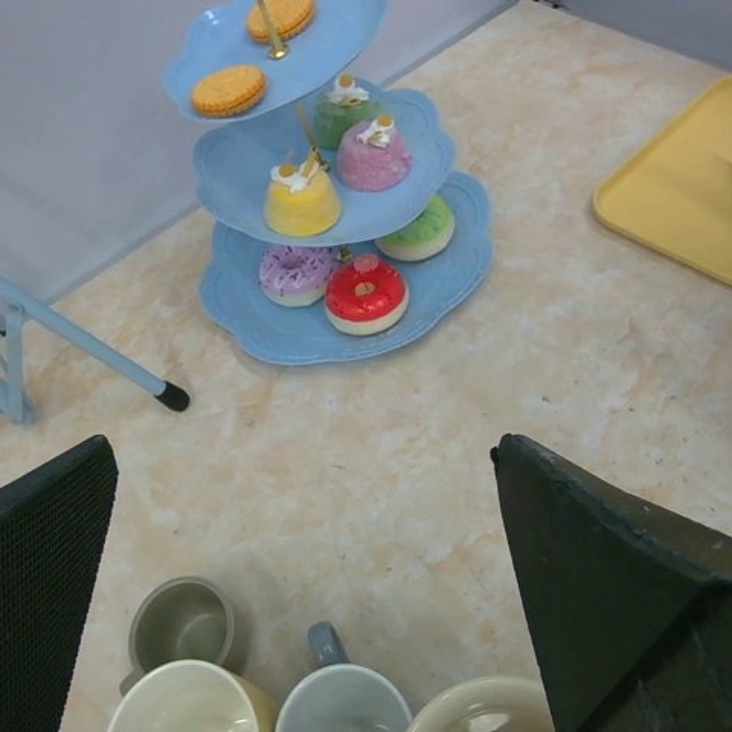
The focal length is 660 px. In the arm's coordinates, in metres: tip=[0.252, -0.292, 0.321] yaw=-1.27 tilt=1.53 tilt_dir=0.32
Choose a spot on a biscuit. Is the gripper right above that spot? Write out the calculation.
Biscuit: at (229, 90)
Going straight down, the gripper lands at: (430, 709)
Offset right in the picture ≈ -0.069 m
Offset up in the picture ≈ 0.308 m
Picture right, in the arm's axes = (cos(yaw), sin(yaw)) = (cos(-1.27), sin(-1.27)) = (0.296, -0.955)
Picture up, in the arm's axes = (-sin(yaw), cos(yaw)) = (0.955, 0.296)
Move = offset right × picture right + offset up × picture up = -0.069 × (0.296, -0.955) + 0.308 × (0.955, 0.296) = (0.274, 0.157) m
New position = tip + move = (0.252, -0.292) + (0.274, 0.157) = (0.526, -0.135) m
Distance to move = √(0.274² + 0.157²) = 0.316 m
Lined up (within 0.02 m)? 0.316 ≥ 0.02, so no
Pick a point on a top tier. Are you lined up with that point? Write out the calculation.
Top tier: at (340, 29)
Going straight down, the gripper lands at: (430, 709)
Offset right in the picture ≈ 0.002 m
Offset up in the picture ≈ 0.352 m
Picture right, in the arm's axes = (cos(yaw), sin(yaw)) = (cos(-1.27), sin(-1.27)) = (0.296, -0.955)
Picture up, in the arm's axes = (-sin(yaw), cos(yaw)) = (0.955, 0.296)
Move = offset right × picture right + offset up × picture up = 0.002 × (0.296, -0.955) + 0.352 × (0.955, 0.296) = (0.337, 0.102) m
New position = tip + move = (0.252, -0.292) + (0.337, 0.102) = (0.589, -0.190) m
Distance to move = √(0.337² + 0.102²) = 0.352 m
Lined up (within 0.02 m)? 0.352 ≥ 0.02, so no
